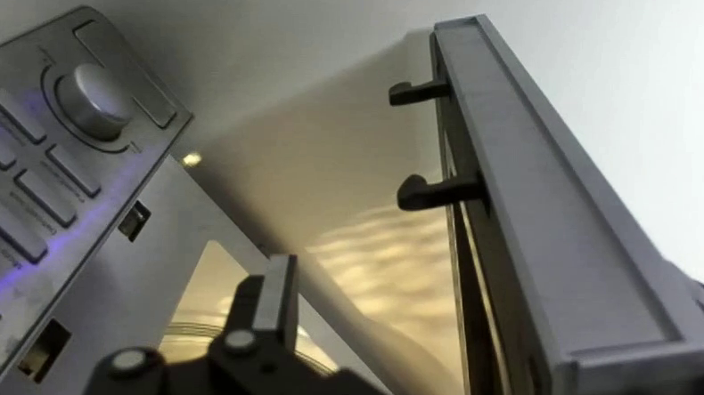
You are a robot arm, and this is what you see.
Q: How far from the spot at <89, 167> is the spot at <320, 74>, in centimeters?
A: ~14.4 centimeters
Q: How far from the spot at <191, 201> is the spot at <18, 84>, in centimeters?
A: ~12.8 centimeters
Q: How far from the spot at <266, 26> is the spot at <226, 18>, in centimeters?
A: ~2.1 centimeters
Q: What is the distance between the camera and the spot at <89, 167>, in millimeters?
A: Estimated at 238 millimeters.
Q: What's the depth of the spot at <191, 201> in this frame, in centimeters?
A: 34.4 centimeters from the camera.
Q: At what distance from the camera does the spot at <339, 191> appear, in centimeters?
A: It's roughly 37.5 centimeters from the lens.
